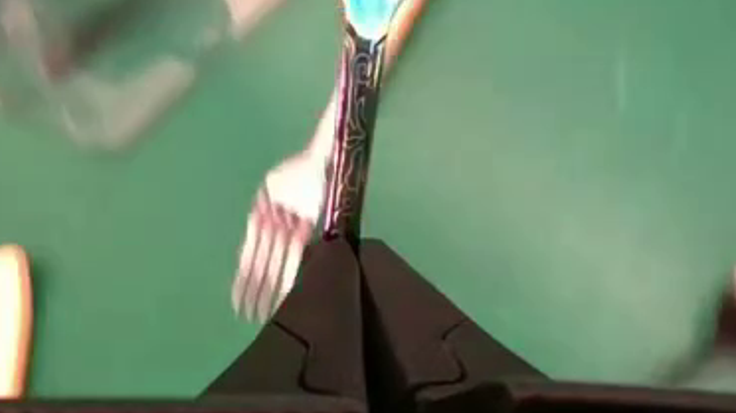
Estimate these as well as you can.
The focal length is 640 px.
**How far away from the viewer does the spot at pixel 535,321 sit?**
Estimated at 23.1 cm.

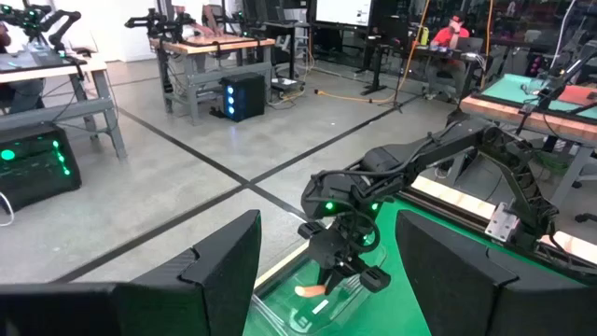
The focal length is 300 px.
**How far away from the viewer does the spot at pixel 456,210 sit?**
Estimated at 87.6 cm.

